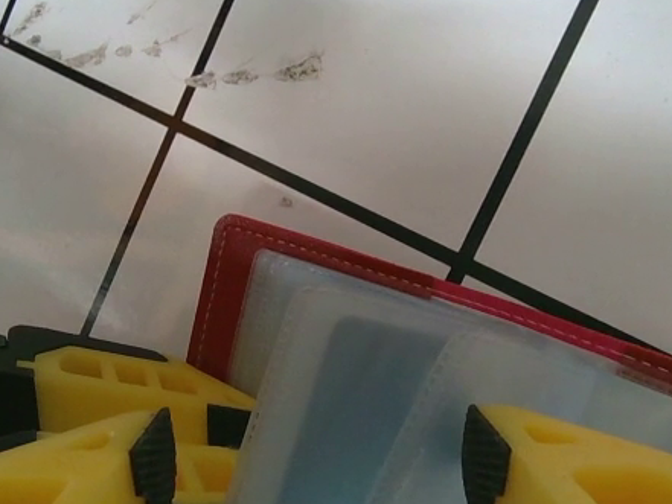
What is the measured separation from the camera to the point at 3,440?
0.109 m

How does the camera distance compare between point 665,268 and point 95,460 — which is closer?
point 95,460

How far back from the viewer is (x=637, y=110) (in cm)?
13.6

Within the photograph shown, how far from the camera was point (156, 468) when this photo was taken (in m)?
0.087

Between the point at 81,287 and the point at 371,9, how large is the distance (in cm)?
12.7

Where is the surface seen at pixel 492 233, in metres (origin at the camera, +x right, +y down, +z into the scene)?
(0.038, -0.005, 0.147)

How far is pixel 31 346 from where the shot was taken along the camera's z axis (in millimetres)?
137

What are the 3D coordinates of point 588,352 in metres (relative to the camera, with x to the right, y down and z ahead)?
(0.053, 0.021, 0.129)

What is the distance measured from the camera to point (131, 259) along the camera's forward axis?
0.190m

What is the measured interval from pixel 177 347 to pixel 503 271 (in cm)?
9.7

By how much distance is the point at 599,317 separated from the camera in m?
0.137

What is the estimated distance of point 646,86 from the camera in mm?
135

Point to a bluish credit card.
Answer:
(343, 440)

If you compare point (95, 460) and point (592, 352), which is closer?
point (95, 460)

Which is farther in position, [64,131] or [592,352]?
[64,131]

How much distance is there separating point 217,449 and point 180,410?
0.68 inches

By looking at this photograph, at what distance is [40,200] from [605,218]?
7.09 inches

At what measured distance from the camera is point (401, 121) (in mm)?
157
